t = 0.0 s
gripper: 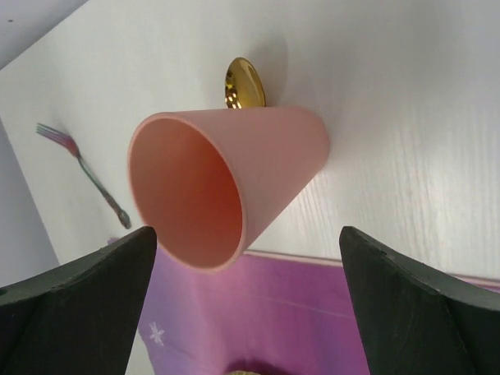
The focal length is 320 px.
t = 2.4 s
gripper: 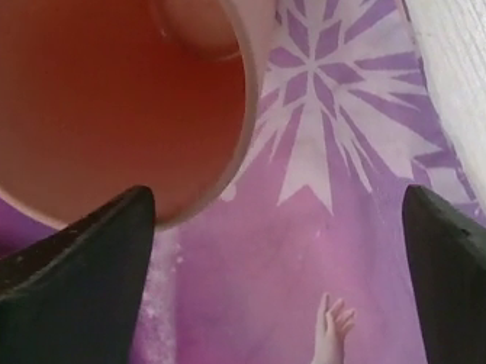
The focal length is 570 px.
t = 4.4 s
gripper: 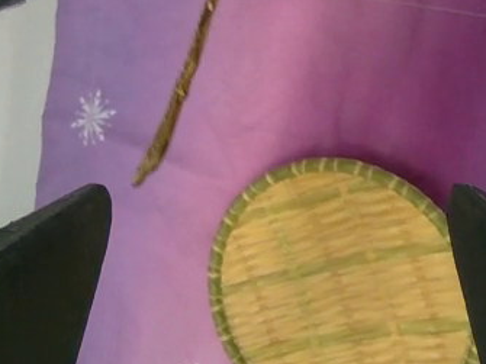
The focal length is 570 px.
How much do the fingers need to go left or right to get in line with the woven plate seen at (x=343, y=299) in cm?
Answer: Right 3.6 cm
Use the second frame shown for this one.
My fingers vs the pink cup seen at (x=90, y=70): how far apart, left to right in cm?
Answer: Left 6.7 cm
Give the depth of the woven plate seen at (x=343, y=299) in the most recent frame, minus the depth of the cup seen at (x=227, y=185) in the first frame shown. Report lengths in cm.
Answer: 12.3 cm
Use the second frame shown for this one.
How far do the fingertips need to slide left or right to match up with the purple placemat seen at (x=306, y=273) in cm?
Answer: Right 1.2 cm
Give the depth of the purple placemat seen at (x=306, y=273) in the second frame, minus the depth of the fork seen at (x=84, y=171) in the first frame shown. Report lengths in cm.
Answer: -20.7 cm
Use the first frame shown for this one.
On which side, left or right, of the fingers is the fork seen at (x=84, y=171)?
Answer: Left
